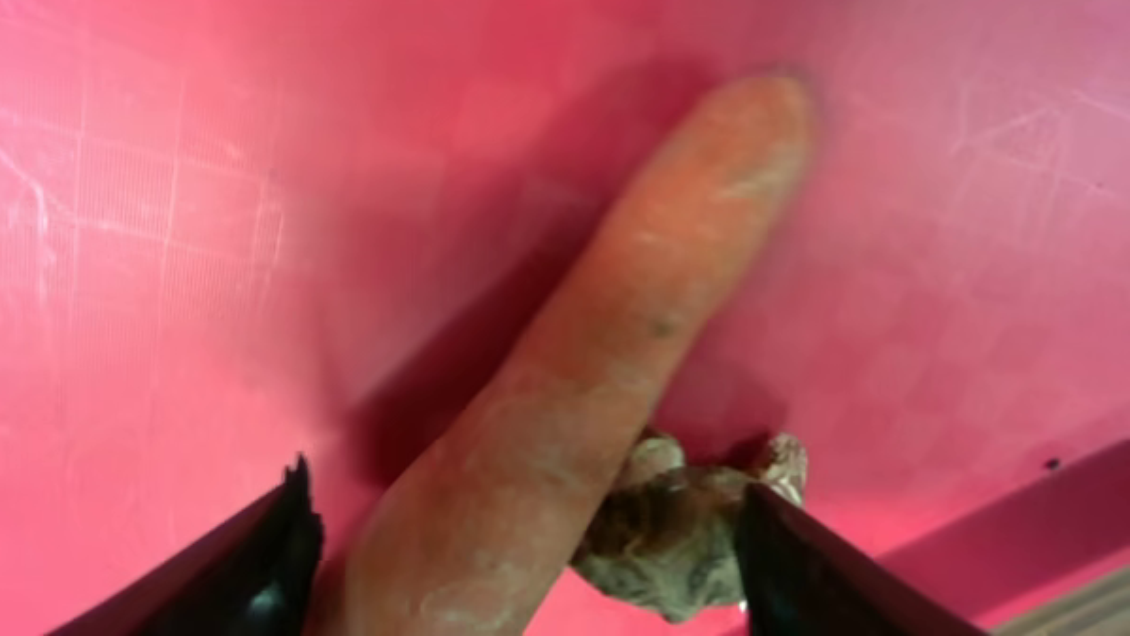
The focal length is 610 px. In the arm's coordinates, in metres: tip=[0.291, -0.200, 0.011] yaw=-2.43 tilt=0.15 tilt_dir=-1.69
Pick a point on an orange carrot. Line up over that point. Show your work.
Orange carrot: pixel (481, 516)
Where the gripper would land: (521, 514)
Gap right in the picture ≈ -0.006 m
Gap up in the picture ≈ 0.008 m
Picture right, in the arm's axes = (cos(yaw), sin(yaw)) = (cos(-2.43), sin(-2.43)) = (-0.757, -0.653)
Picture up, in the arm's axes = (-sin(yaw), cos(yaw)) = (0.653, -0.757)
Move = gap right × picture right + gap up × picture up = -0.006 × (-0.757, -0.653) + 0.008 × (0.653, -0.757) = (0.010, -0.002) m
Goal = tip + move = (0.291, -0.200) + (0.010, -0.002) = (0.301, -0.202) m
Distance to move = √(0.010² + (-0.002)²) = 0.010 m
Lined up already (within 0.02 m)? 0.010 < 0.02, so yes
